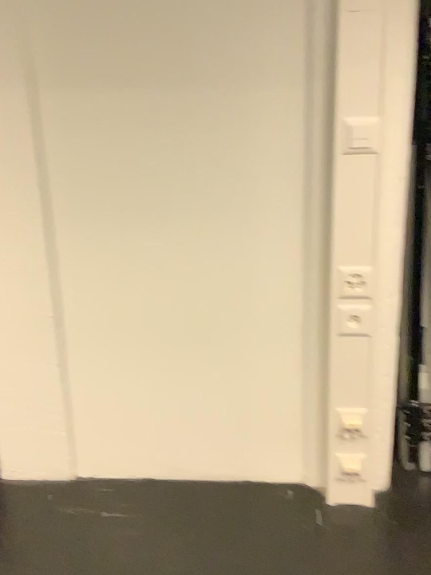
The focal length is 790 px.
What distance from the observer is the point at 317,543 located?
2.20m

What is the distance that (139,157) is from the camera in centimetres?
209

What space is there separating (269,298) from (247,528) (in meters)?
0.66

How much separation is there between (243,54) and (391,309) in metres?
0.77

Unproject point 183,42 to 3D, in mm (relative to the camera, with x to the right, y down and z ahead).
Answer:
(-79, -618, 1965)

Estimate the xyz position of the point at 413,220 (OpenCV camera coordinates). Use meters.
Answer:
(0.59, -0.20, 2.35)

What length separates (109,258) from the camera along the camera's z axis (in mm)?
2208

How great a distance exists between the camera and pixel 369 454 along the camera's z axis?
2347 mm

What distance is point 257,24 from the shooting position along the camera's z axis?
1.93m

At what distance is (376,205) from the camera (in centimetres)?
200

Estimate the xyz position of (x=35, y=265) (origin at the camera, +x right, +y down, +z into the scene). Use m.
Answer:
(-0.51, -0.06, 2.21)

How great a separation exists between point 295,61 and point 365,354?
823 mm

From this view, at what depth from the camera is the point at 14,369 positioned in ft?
7.69

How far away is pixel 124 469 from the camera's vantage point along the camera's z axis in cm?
248

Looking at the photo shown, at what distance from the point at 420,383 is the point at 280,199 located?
0.91m

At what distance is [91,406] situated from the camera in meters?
2.40
